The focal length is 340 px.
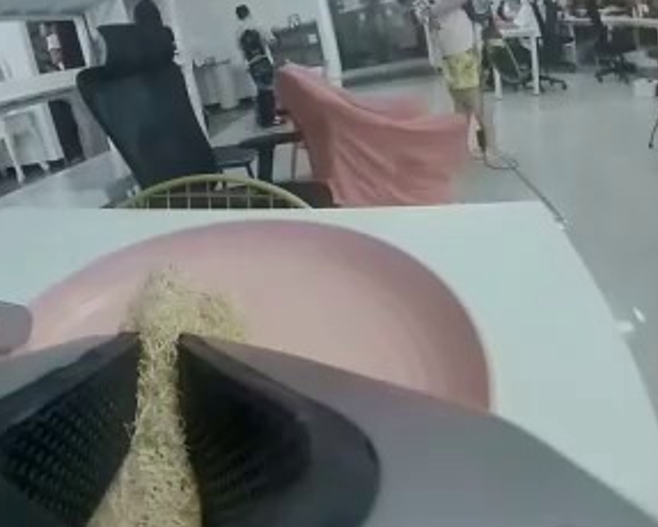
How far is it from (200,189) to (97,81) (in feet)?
1.78

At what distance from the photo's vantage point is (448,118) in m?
1.32

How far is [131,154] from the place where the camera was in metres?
0.84

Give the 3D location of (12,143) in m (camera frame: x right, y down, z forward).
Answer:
(-3.447, -1.216, 2.604)

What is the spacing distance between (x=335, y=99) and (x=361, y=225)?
1038mm

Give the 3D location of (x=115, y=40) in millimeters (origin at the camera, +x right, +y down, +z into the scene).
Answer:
(-579, -652, 737)

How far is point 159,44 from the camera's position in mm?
913

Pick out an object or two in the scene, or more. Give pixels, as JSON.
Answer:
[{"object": "sponge", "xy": [138, 457]}, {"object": "plate", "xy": [356, 296]}]

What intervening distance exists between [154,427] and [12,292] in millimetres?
281

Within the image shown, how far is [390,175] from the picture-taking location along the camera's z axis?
1.40m

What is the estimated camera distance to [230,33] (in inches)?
168.12

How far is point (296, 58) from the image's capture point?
14.785 ft

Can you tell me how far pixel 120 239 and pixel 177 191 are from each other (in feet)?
0.88

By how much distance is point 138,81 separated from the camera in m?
0.88

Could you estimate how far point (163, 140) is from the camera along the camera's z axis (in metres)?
0.97
